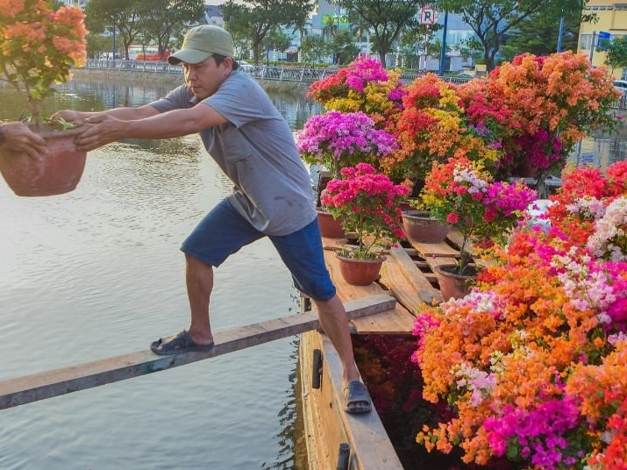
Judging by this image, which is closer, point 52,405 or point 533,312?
point 533,312

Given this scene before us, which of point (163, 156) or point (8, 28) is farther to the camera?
point (163, 156)

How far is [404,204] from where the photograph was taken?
825cm

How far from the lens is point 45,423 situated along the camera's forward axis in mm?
5922

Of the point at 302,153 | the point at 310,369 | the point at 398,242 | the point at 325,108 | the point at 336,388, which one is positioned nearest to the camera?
the point at 336,388

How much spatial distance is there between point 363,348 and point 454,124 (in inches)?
120

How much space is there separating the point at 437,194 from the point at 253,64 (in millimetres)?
54673

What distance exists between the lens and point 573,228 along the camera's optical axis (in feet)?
12.5

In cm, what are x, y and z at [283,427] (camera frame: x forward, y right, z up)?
(627, -27, -171)

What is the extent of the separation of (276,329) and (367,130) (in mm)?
3568

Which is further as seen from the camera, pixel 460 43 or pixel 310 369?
pixel 460 43

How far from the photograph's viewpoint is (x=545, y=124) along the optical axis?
9.04 metres

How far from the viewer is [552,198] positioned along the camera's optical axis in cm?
408

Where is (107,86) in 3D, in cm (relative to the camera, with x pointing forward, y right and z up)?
(5468, -1620, 1168)

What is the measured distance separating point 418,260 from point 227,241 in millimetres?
3435

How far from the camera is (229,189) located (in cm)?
1543

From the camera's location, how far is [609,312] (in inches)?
117

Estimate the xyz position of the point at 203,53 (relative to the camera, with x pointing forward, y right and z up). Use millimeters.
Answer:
(3372, -529, 872)

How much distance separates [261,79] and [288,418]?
43516 millimetres

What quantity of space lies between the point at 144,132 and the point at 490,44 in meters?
36.7

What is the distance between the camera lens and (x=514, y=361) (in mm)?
2977

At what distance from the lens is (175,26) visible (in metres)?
68.7

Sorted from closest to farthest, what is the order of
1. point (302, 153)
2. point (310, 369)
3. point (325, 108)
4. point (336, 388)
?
point (336, 388), point (310, 369), point (302, 153), point (325, 108)
